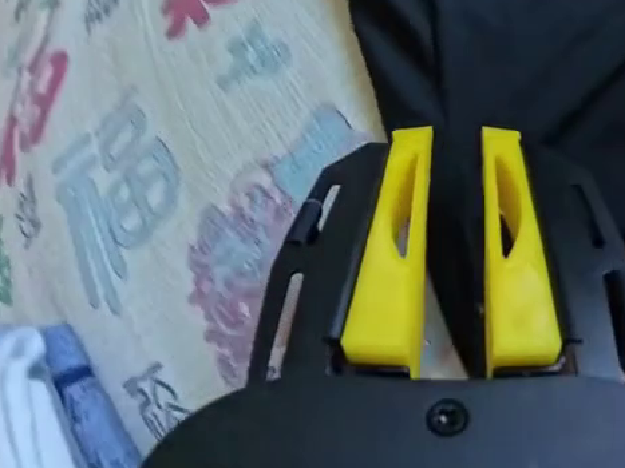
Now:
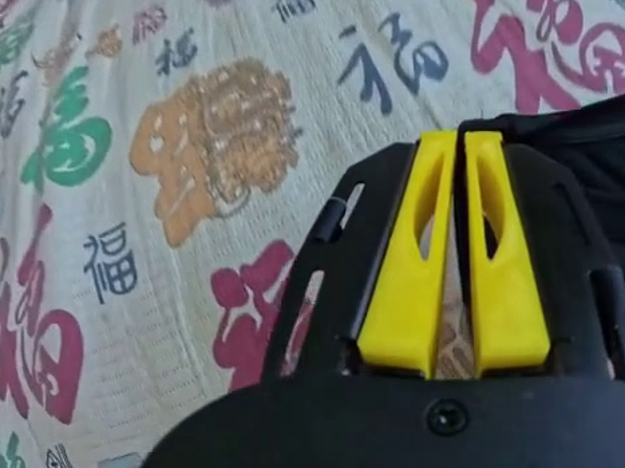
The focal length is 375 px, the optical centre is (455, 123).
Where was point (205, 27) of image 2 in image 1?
out of view
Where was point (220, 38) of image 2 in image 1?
out of view
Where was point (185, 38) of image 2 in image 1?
out of view
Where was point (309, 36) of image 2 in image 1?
out of view
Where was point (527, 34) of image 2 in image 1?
out of view
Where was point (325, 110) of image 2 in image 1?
out of view
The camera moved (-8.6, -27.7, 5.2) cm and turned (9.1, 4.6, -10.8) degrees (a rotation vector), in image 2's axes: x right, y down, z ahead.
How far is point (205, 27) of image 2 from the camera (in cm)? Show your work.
Match in image 1: out of view, so can't triangulate
Depth by eye ≈ 35.9 cm
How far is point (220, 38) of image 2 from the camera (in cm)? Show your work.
Match in image 1: out of view, so can't triangulate
Depth by eye ≈ 35.3 cm
